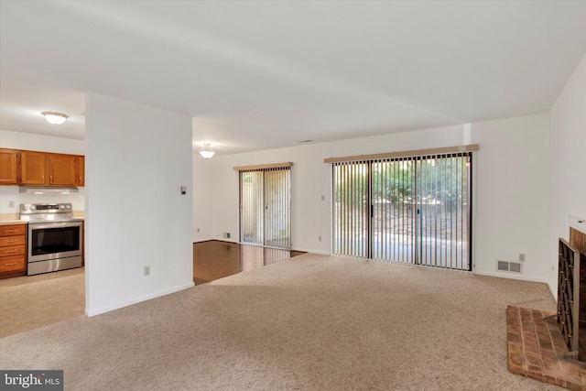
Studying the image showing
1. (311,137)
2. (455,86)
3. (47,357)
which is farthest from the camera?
(311,137)

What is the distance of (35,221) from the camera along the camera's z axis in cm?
529

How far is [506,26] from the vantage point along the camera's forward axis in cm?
206

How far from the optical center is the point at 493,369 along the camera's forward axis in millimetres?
2305

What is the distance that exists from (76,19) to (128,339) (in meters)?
2.61

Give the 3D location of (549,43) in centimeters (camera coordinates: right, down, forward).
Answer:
(196, -116, 231)

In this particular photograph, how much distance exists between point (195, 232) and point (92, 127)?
5319 millimetres

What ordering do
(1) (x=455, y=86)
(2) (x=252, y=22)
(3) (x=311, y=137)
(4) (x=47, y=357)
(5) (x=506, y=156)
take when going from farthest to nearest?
(3) (x=311, y=137) > (5) (x=506, y=156) > (1) (x=455, y=86) > (4) (x=47, y=357) > (2) (x=252, y=22)

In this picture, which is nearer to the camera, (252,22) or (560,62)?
(252,22)

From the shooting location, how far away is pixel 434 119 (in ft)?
15.1

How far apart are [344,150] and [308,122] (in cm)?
183

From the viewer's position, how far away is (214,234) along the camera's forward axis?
886 centimetres

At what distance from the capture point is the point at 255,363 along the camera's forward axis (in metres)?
2.38

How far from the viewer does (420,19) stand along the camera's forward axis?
198 cm

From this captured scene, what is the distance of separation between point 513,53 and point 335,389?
2.93 m

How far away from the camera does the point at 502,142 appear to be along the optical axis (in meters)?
4.67

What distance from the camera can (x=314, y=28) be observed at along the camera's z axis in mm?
2070

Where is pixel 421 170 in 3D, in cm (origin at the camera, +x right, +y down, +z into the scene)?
(227, -44, 534)

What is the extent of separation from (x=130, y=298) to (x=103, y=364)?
1.38 m

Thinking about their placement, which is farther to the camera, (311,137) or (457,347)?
(311,137)

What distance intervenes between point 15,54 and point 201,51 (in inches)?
59.4

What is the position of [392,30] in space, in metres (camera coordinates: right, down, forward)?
(0.69, -1.15, 2.11)
